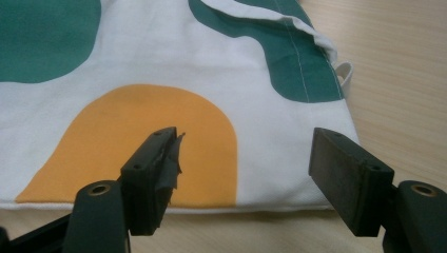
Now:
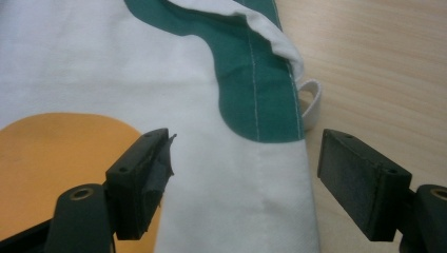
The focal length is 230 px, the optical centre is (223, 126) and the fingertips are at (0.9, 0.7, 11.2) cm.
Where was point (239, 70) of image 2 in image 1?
[286, 58]
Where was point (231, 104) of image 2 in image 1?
[282, 81]
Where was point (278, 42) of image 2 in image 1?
[318, 36]
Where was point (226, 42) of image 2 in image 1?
[272, 40]
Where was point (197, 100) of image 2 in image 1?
[252, 80]
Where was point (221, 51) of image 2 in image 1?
[270, 46]
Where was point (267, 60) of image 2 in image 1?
[308, 51]
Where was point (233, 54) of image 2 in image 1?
[280, 47]
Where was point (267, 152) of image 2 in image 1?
[316, 108]
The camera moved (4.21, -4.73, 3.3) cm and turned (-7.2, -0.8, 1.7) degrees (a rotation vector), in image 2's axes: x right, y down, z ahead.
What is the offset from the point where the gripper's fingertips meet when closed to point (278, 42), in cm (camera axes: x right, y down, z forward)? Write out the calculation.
Match in image 1: (318, 36)
Lens distortion: small
Without the rotation = (318, 36) rotated by (7.2, 0.8, -1.7) degrees = (324, -3)
Parallax in x = 324 - 278 = 46 px
Pixels from centre = 324 - 223 = 101 px
Depth = (focal length * move right - pixels from centre * move ahead) / parallax = (230 * 4.21 - 101 * 3.3) / 46 = (968.3 - 333.3) / 46 = 635 / 46 = 13.8 cm
Right of the camera = (x - centre x) * depth / focal length = (278 - 223) * 13.8 / 230 = 3.3 cm
Down from the camera = (y - centre y) * depth / focal length = (42 - 126) * 13.8 / 230 = -5.0 cm
Offset = (right, down, depth) - fingertips = (3.3, -5.0, 13.8) - (0.9, 0.7, 11.2) = (2.4, -5.7, 2.6) cm
Between the fingers? no
